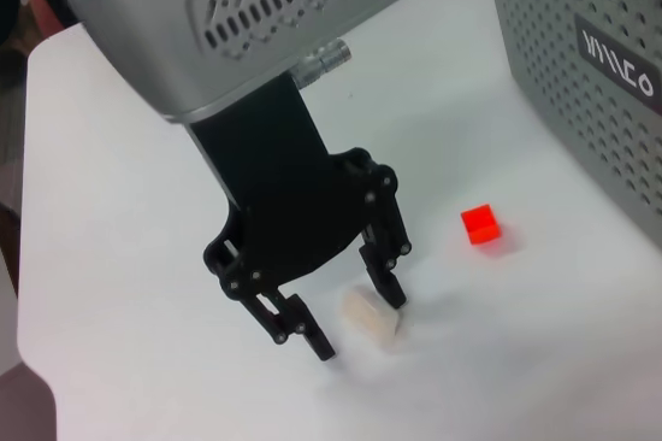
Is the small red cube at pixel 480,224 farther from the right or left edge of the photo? Left
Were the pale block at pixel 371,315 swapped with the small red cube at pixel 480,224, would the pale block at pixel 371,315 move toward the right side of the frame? Yes
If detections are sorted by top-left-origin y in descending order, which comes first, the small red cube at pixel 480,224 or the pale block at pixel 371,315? The pale block
